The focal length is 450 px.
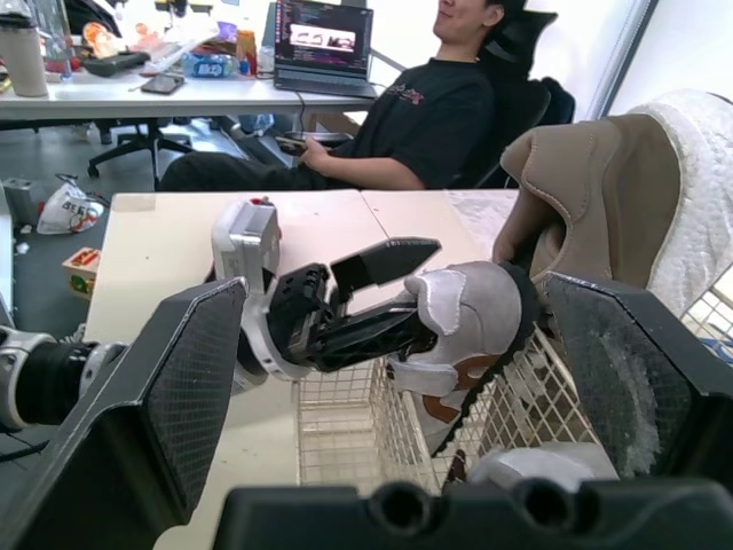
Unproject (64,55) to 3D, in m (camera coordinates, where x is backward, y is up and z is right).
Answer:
(-1.193, 0.590, -0.817)

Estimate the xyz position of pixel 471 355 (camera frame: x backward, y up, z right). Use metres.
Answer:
(-0.231, -0.042, 0.054)

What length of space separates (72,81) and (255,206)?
4.098ft

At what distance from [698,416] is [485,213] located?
800mm

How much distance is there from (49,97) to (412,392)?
1237 mm

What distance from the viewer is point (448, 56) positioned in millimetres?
1071

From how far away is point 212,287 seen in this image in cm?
8.9

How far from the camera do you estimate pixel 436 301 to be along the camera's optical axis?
0.722ft

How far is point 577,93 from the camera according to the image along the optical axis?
1.103 m

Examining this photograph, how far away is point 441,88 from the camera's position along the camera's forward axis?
1.038m

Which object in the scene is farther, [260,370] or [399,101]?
[399,101]

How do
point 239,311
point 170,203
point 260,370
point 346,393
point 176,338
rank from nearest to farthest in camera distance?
point 176,338, point 239,311, point 260,370, point 346,393, point 170,203

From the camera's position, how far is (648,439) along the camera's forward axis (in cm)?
6.9

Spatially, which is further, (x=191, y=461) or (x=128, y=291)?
(x=128, y=291)

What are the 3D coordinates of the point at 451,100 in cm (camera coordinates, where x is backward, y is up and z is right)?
(-101.6, 39.8, 19.1)

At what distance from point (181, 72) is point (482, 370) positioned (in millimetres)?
1492

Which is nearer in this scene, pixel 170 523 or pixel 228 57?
pixel 170 523

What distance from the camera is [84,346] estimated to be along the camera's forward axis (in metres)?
0.314

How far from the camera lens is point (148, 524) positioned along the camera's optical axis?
0.218ft

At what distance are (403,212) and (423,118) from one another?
0.366 meters

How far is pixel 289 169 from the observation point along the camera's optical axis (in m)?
1.217

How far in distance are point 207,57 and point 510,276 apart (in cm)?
144.8

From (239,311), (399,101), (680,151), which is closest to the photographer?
(239,311)
